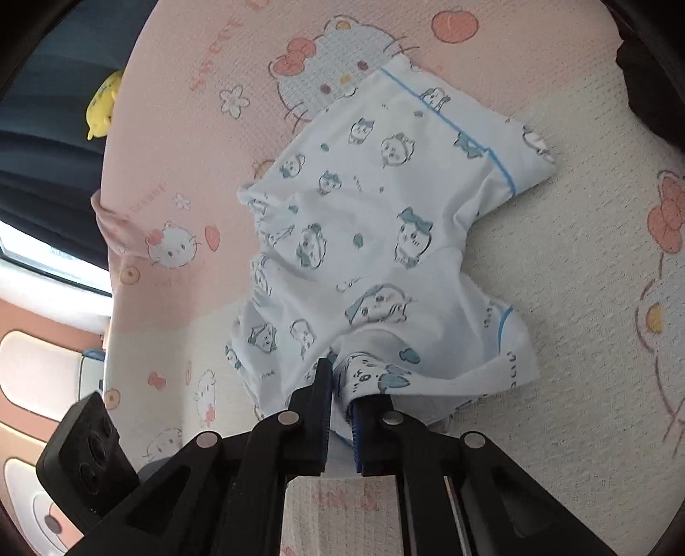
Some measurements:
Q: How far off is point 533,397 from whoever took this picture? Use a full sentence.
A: The distance between the lens and point 533,397 is 10.0 centimeters.
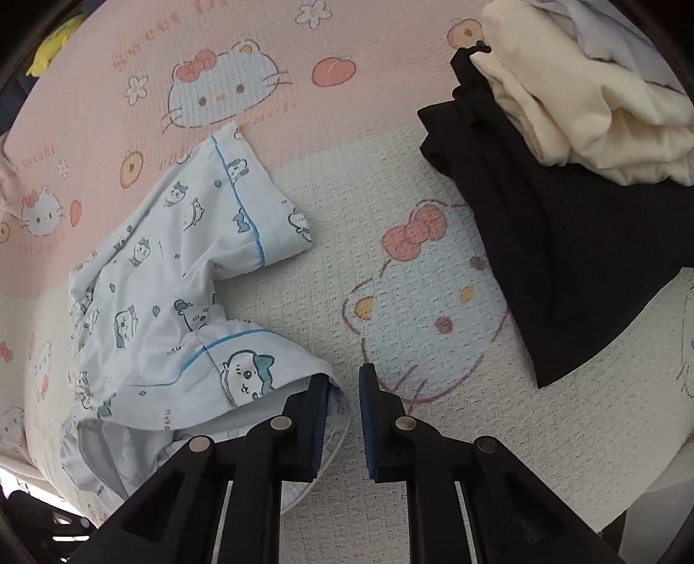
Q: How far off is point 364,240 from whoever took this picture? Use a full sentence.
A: The distance between the lens and point 364,240 is 17.7 centimeters.
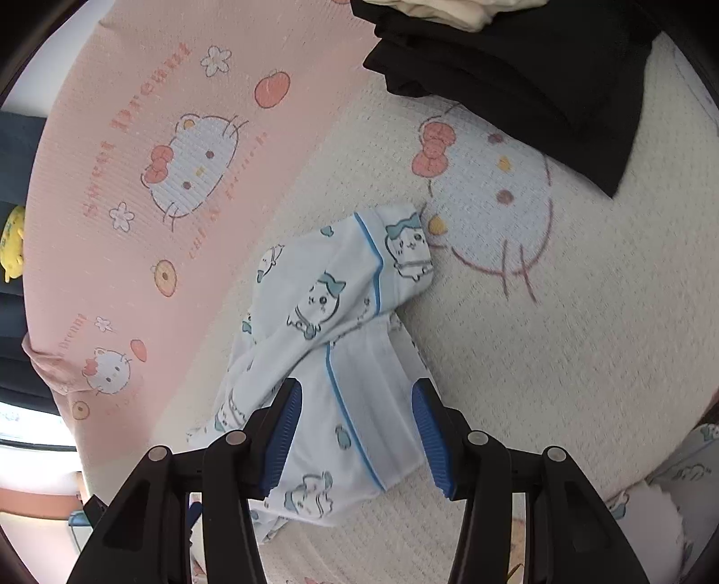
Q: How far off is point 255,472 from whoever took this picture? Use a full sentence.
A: The distance between the lens and point 255,472 is 6.0 centimeters.
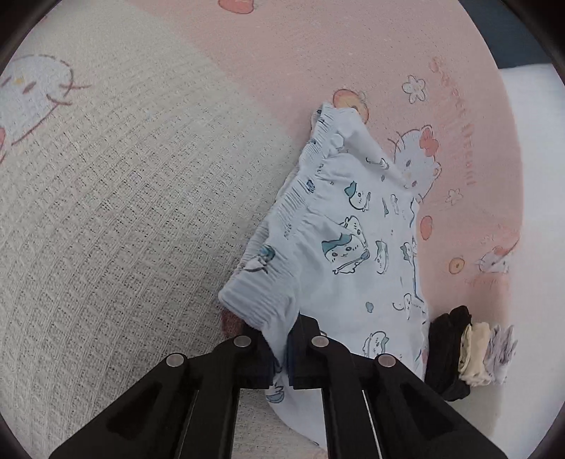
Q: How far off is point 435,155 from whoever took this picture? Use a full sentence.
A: The distance between the lens and point 435,155 is 34.1 centimeters.
